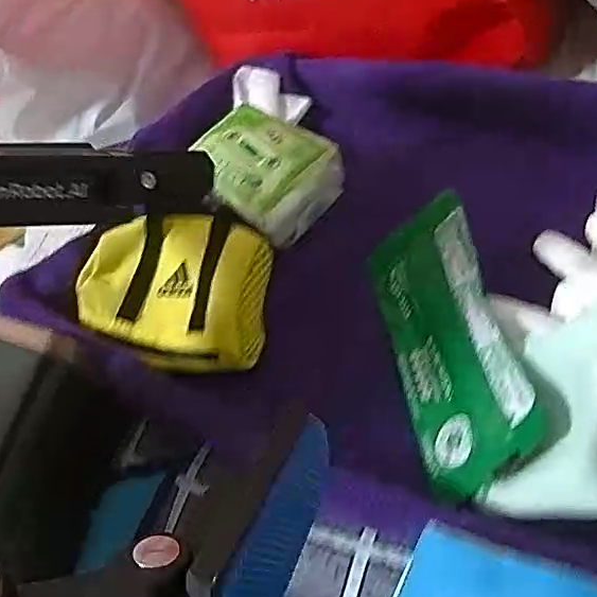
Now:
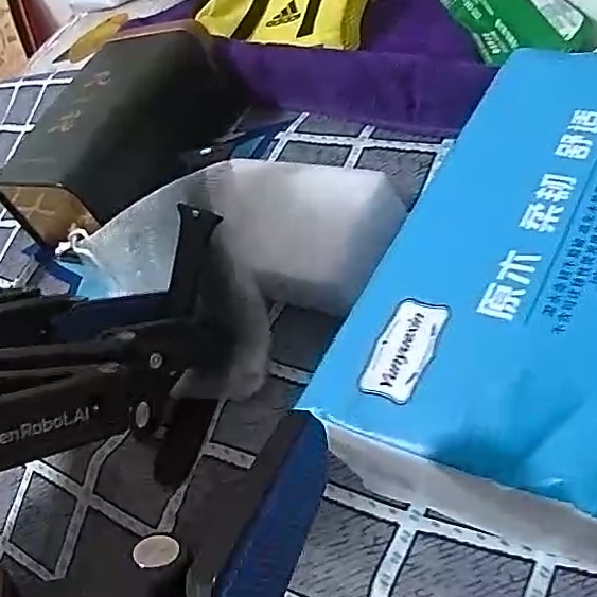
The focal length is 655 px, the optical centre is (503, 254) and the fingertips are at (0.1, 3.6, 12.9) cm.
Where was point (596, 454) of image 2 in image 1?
out of view
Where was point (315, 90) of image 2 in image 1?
[212, 424]
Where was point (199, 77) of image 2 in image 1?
[80, 390]
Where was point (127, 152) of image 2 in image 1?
[12, 513]
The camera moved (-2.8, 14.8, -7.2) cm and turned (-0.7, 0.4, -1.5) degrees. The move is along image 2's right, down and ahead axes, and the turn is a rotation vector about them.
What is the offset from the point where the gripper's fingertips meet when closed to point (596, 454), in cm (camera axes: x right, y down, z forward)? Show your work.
Match in image 1: out of view, so can't triangulate
Depth ~ 13.6 cm
Right of the camera ~ 2.0 cm
Down from the camera ~ 4.3 cm
From the fingertips = (right, down, depth) - fingertips = (2.0, 4.3, 13.6) - (0.1, 3.6, 12.9) = (1.9, 0.7, 0.7) cm
Would closing now pinch that exact spot? yes
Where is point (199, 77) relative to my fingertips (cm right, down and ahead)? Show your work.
Match in image 1: (80, 390)
Lens distortion: too large to triangulate
Depth ~ 30.1 cm
Right of the camera ~ -15.5 cm
Down from the camera ~ -9.0 cm
From the fingertips = (right, down, depth) - fingertips = (-15.5, -9.0, 30.1) - (0.1, 3.6, 12.9) = (-15.6, -12.6, 17.2) cm
Would closing now pinch that exact spot? no
